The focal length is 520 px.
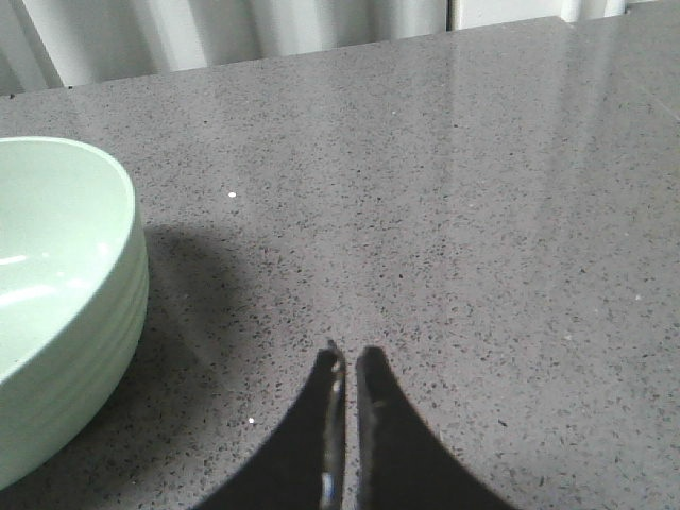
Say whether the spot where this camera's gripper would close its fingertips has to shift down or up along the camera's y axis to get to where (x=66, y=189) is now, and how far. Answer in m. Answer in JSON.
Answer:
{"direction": "up", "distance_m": 0.062}

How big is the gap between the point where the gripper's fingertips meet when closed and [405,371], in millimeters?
151

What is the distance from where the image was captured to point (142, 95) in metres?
0.54

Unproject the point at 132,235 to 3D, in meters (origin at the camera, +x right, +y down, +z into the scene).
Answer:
(-0.088, -0.004, 0.216)

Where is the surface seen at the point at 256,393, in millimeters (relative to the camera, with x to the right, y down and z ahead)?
(-44, 75, 261)

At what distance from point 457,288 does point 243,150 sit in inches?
8.99

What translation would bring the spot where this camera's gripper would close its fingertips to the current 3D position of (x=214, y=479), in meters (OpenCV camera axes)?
(-0.058, 0.072, 0.114)

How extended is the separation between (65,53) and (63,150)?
364 millimetres

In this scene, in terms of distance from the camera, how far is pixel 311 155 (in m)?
0.42

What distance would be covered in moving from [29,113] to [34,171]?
0.30 m

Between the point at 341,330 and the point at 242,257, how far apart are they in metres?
0.09

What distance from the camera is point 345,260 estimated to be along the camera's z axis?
326 mm

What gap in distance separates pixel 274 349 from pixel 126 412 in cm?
7.8

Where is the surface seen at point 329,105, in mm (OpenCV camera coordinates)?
(-13, -127, 480)

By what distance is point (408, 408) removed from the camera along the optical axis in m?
0.09

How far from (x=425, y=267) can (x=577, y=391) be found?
0.11 metres

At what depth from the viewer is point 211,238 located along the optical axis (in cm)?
35.6

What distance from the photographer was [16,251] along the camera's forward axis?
0.31 meters

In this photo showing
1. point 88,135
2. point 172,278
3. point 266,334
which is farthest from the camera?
point 88,135

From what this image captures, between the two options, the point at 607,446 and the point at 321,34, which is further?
the point at 321,34

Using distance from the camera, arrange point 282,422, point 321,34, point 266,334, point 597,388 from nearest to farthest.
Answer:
1. point 282,422
2. point 597,388
3. point 266,334
4. point 321,34

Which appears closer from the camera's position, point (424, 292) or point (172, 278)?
point (424, 292)

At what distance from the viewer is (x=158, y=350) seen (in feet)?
0.94

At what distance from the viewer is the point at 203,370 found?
0.28m

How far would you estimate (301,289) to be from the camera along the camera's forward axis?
1.022 ft

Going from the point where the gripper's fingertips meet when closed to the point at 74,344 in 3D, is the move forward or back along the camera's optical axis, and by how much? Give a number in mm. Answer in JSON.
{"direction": "forward", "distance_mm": 68}
